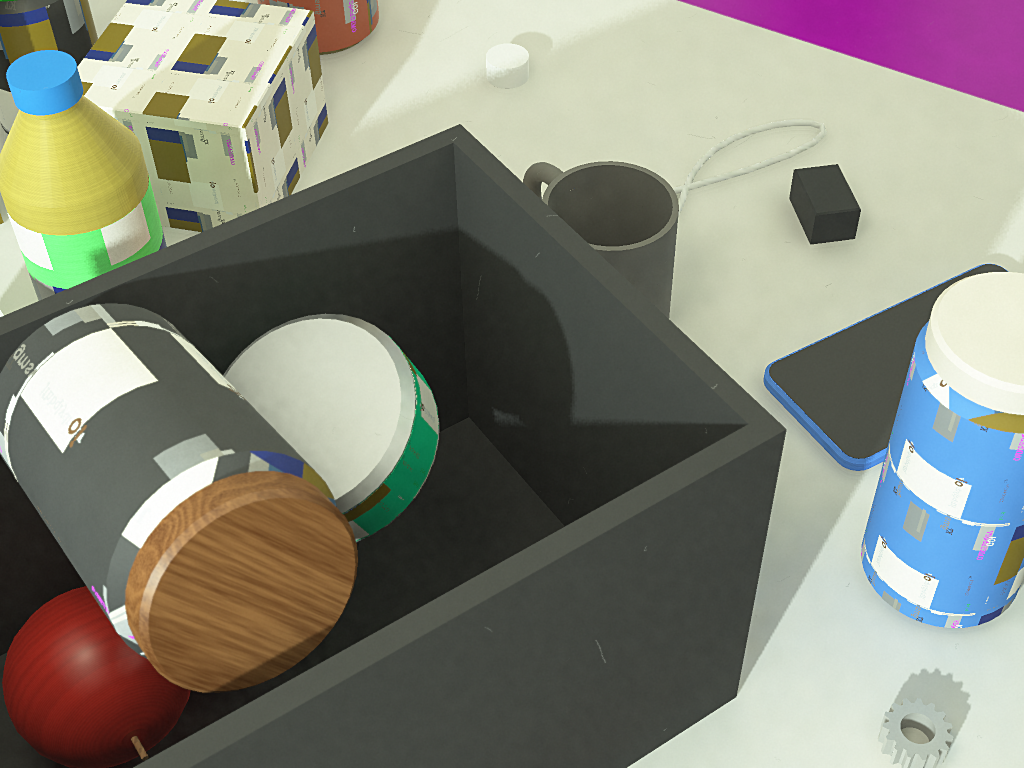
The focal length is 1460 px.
what depth is the can at (345, 411) at approximately 53.4 centimeters
what depth is point (801, 164) at approximately 84.2 centimeters
what depth is the box at (212, 101) at approximately 76.0 centimeters
what depth is the bottle at (72, 179) at approximately 64.8 centimeters
what depth is the gear at (921, 722) at approximately 59.2 centimeters
what depth is point (717, 496) at approximately 48.4 centimeters
what is the distance from camera to point (98, 1) minus the distance to point (998, 560) approximately 38.1 centimeters
